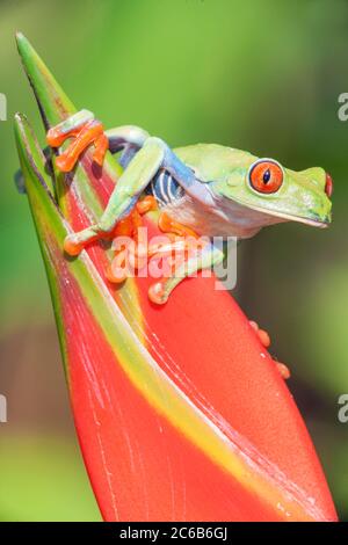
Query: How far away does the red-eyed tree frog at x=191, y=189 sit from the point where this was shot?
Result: approximately 11.1 in
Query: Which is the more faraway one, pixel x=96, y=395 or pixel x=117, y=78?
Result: pixel x=117, y=78
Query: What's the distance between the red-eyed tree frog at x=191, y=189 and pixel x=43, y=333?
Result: approximately 4.4 in
